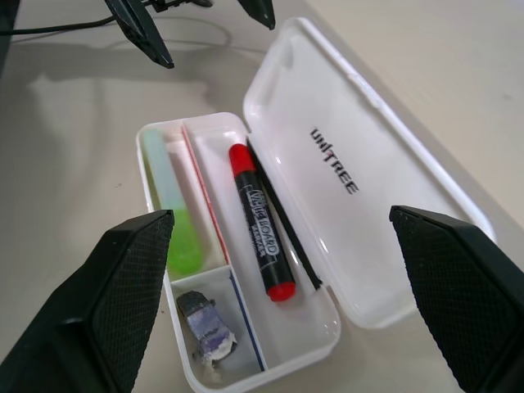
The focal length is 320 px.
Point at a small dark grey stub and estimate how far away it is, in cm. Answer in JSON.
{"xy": [205, 321], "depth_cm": 17.3}
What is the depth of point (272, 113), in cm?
24.0
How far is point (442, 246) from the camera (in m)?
0.076
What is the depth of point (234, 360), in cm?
17.1
